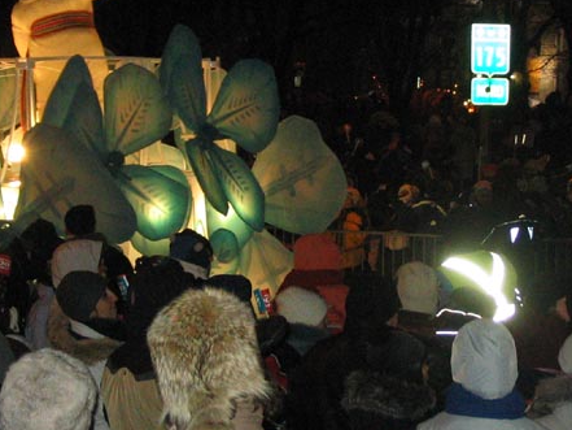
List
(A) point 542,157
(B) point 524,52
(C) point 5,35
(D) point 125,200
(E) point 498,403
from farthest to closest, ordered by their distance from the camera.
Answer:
(B) point 524,52 > (C) point 5,35 > (A) point 542,157 > (D) point 125,200 > (E) point 498,403

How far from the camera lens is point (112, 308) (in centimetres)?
586

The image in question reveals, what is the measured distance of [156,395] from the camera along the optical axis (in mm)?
4939

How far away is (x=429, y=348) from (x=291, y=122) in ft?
16.9

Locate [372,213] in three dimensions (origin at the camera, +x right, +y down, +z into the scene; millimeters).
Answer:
(962, -15, 14986)

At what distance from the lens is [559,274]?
1294 centimetres

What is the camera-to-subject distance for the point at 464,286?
7.20 m

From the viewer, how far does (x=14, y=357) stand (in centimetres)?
569

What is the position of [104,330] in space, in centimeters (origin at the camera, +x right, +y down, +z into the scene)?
(-75, 48, 564)

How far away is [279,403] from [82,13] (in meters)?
8.22

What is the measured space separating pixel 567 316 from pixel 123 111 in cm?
445

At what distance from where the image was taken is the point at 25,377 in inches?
149

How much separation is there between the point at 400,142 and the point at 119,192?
34.3 ft

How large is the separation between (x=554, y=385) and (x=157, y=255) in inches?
198

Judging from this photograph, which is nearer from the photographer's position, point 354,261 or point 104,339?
point 104,339

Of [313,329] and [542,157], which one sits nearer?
[313,329]

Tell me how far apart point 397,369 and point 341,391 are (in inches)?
18.6

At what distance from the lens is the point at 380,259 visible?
45.7 feet

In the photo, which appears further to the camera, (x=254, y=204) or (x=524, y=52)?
(x=524, y=52)

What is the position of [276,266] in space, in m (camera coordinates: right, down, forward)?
(-0.07, 0.42, 10.92)

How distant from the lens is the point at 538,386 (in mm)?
5142

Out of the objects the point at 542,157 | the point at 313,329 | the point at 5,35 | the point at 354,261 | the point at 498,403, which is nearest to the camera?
the point at 498,403

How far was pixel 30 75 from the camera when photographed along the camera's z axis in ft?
35.7
